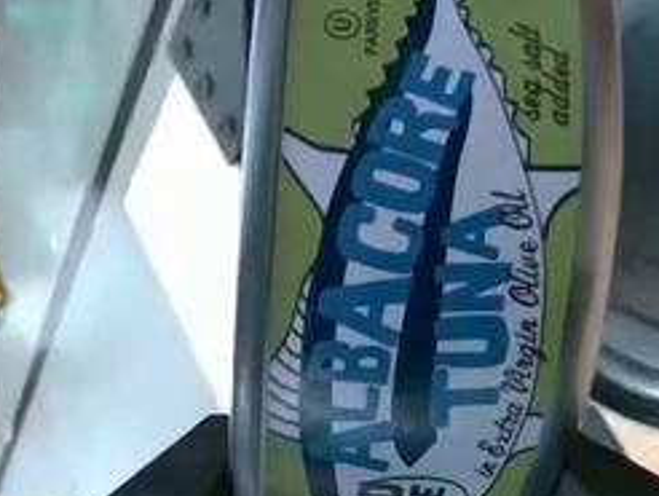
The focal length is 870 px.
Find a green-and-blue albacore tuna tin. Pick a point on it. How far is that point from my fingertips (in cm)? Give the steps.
Where the fingertips would meet: pixel (370, 468), depth: about 11.0 cm
Green-and-blue albacore tuna tin: pixel (421, 202), depth: about 7.6 cm
Forward = object depth - fingertip depth = 7.6 - 11.0 = -3.4 cm
Right of the fingertips: about 0.2 cm
Down from the fingertips: about -2.9 cm
Total distance = sqrt(forward^2 + right^2 + down^2) = sqrt((-3.4)^2 + 0.2^2 + (-2.9)^2) = 4.5 cm
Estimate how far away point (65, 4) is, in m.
2.48
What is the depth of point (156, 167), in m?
0.41
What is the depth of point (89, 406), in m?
2.94
